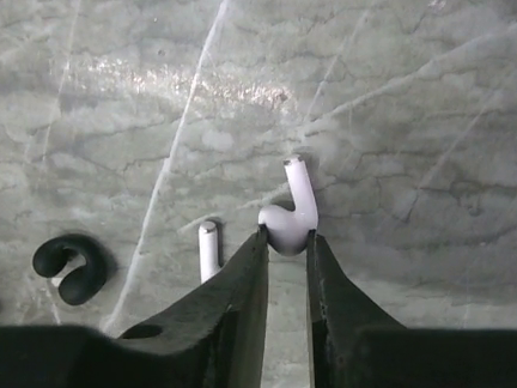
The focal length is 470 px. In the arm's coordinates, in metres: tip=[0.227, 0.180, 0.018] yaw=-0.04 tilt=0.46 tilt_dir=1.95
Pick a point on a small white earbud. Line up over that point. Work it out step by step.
Small white earbud: pixel (289, 228)
Where the gripper would land: (289, 240)
Offset right in the image ≈ -0.001 m
Offset up in the image ≈ 0.004 m
Image right, in the arm's axes = (cos(yaw), sin(yaw)) = (cos(-0.04), sin(-0.04)) = (0.999, -0.040)
Image up, in the arm's axes = (-sin(yaw), cos(yaw)) = (0.040, 0.999)
Move = offset right × image right + offset up × image up = -0.001 × (0.999, -0.040) + 0.004 × (0.040, 0.999) = (-0.001, 0.004) m
New position = tip + move = (0.227, 0.180) + (-0.001, 0.004) = (0.226, 0.184) m
Distance to move = √((-0.001)² + 0.004²) = 0.004 m
Lined up before the move (within 0.02 m)? 0.004 < 0.02, so yes
